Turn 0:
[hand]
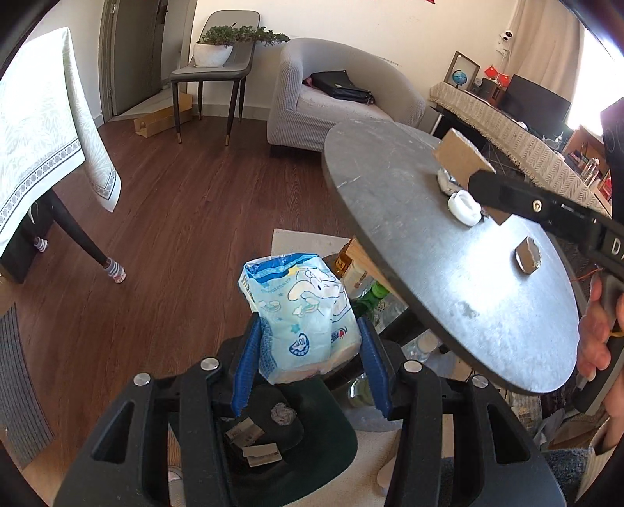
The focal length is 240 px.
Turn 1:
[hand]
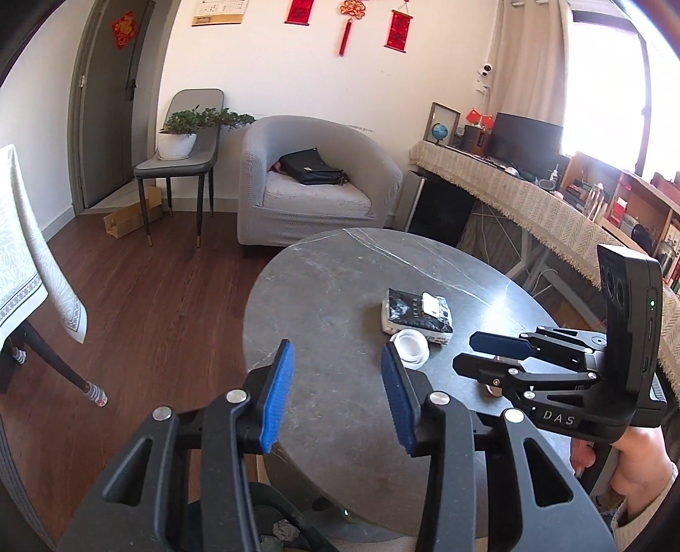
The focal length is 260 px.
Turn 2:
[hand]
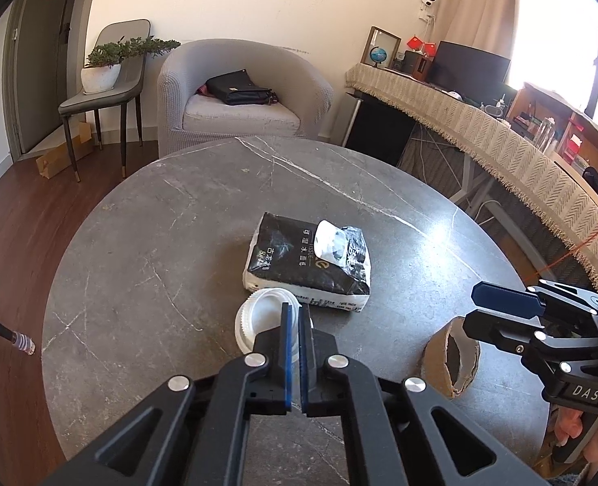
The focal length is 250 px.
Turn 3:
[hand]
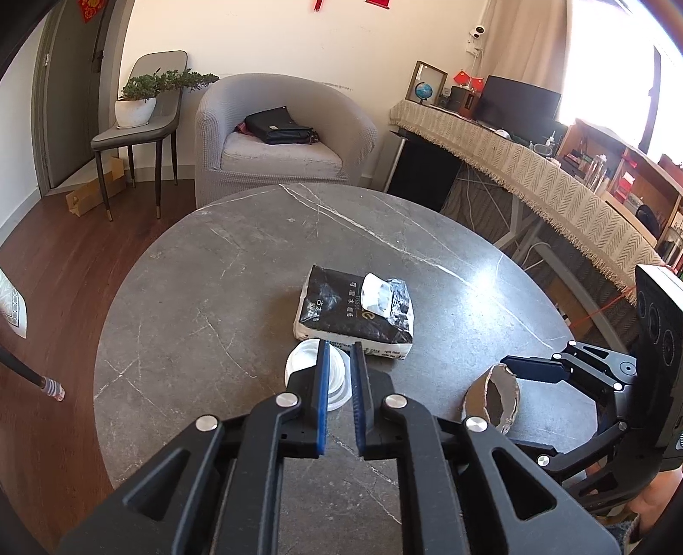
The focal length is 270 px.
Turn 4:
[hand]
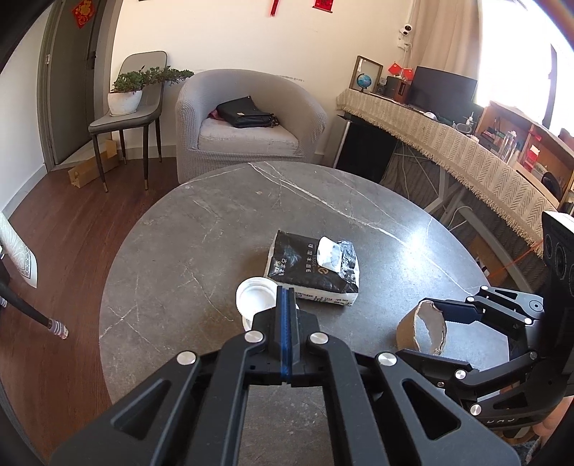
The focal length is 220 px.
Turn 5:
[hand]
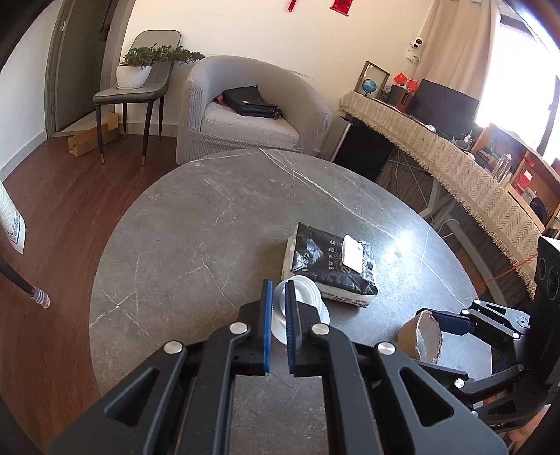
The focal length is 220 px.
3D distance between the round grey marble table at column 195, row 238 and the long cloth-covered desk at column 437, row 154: 41.0in
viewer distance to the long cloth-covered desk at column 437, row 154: 28.9in
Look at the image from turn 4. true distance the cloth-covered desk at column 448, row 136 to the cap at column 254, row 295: 39.7in
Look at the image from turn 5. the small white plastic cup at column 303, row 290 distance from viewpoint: 5.2in
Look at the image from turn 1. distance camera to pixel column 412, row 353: 9.0in
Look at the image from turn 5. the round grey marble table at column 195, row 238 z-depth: 6.3in
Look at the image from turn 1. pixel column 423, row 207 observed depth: 62.2in
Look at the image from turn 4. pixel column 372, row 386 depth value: 2.5in
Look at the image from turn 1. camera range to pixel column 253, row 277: 43.9in
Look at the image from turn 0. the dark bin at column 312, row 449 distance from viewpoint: 15.1in
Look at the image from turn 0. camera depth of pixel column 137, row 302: 22.3in
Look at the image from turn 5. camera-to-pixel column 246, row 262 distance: 6.3in
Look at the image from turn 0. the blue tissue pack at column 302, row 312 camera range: 4.6in
